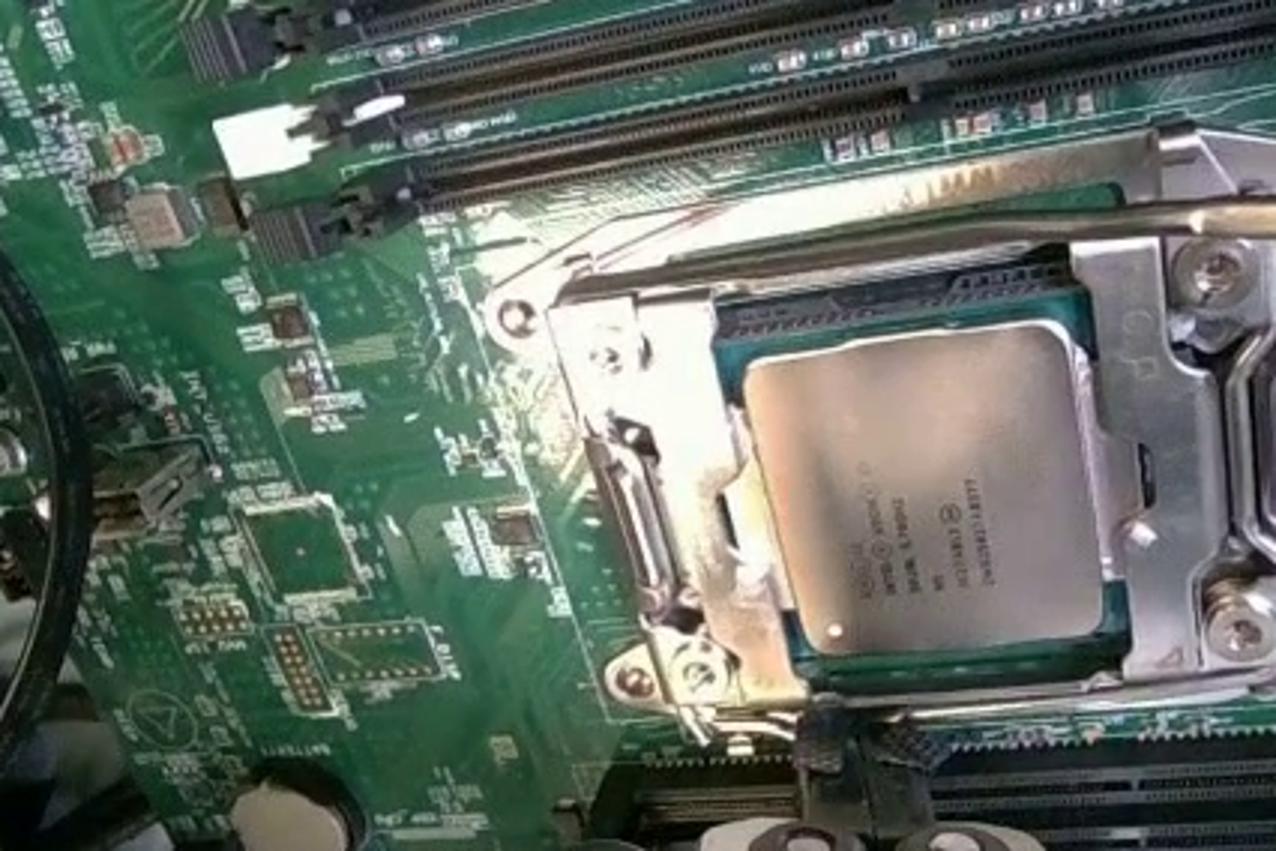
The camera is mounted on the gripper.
> Judging by the image, how wide do you think the processor socket at pixel (921, 453) is in millimetres? No need to be exact. Format: JSON
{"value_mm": 38}
> How far away from the viewer does the processor socket at pixel (921, 453) sit in millimetres? No need to be exact. Format: JSON
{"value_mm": 138}
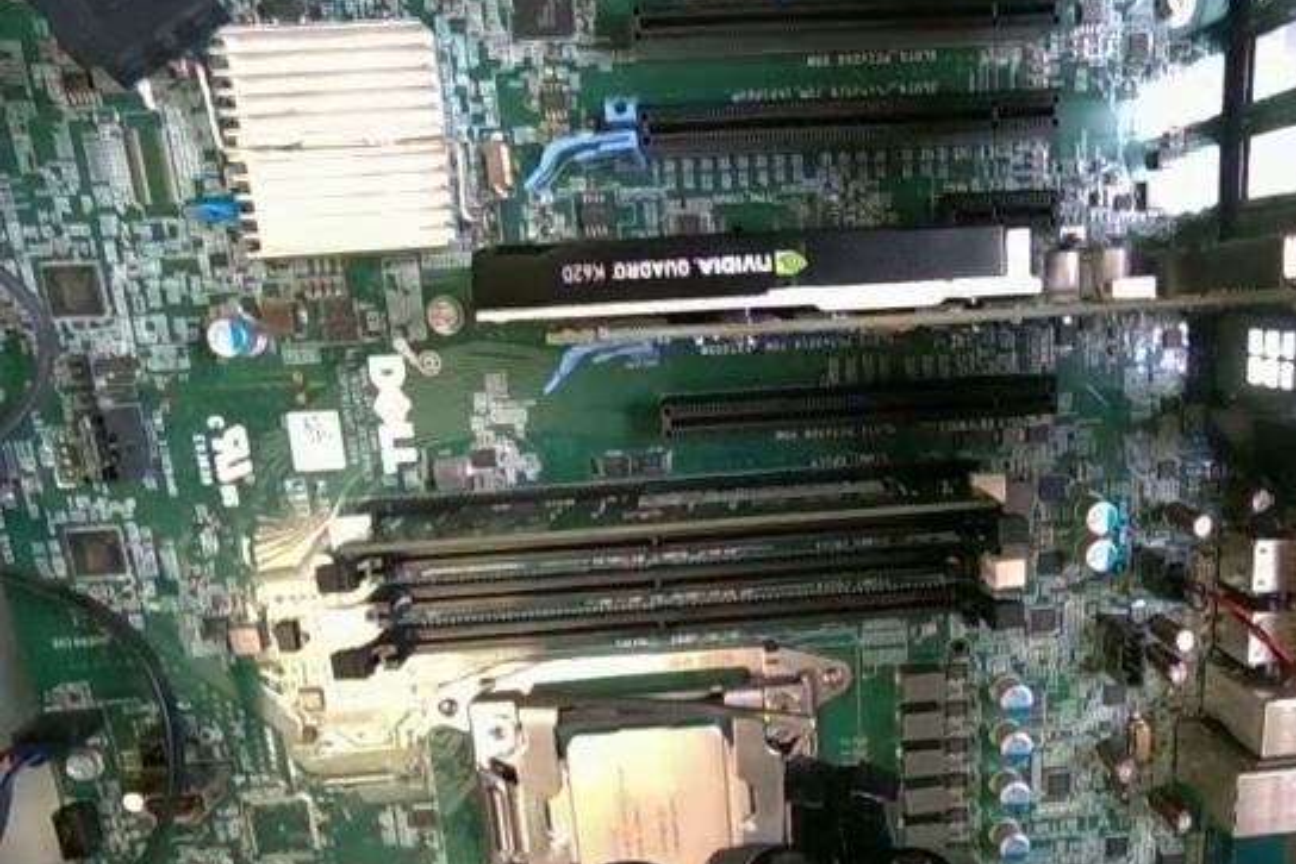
> Judging by the image, how wide do you think the finned silver heatsink at pixel (329, 113) is in millimetres? No need to be exact. Format: JSON
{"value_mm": 47}
> How far away from the viewer does the motherboard sit in millimetres? No need to be exact. Format: JSON
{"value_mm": 220}
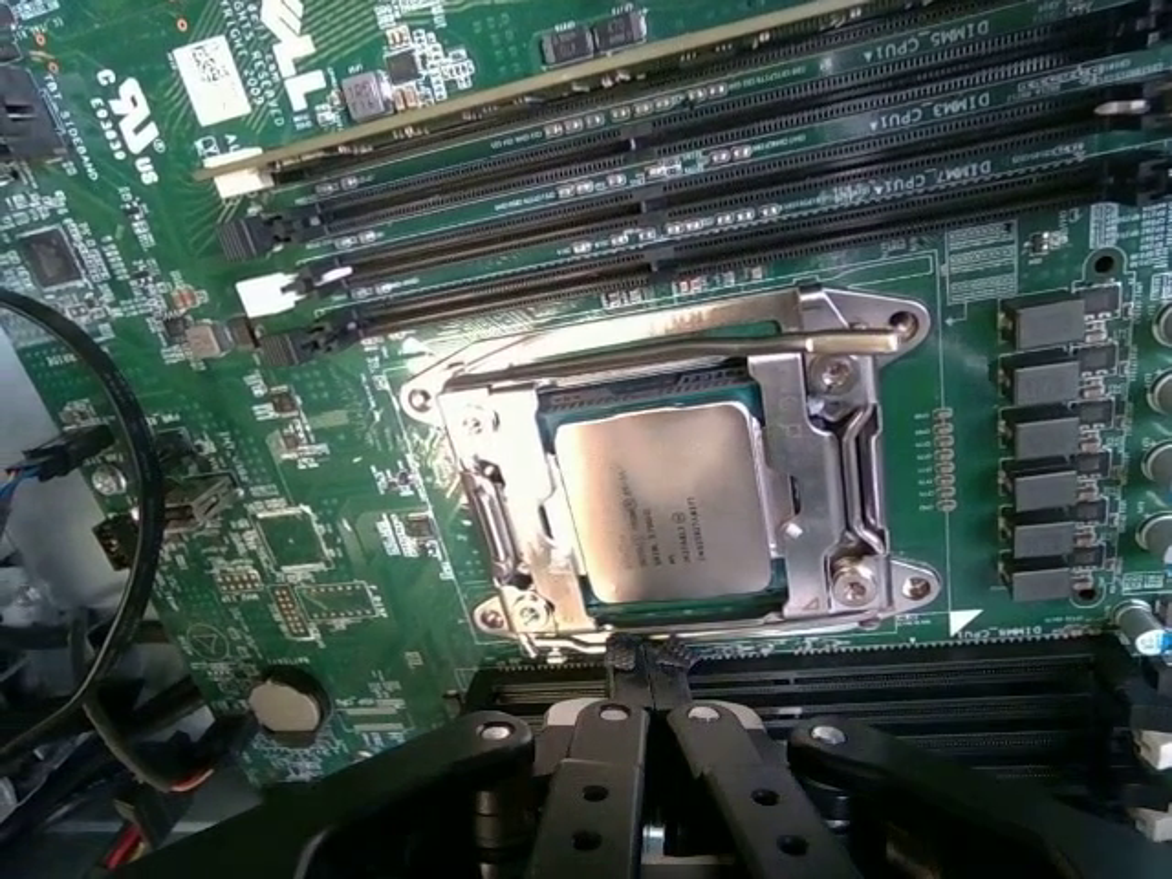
> How far away from the viewer does the processor socket at pixel (672, 526) sit in millimetres? No need to be exact. Format: JSON
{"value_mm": 144}
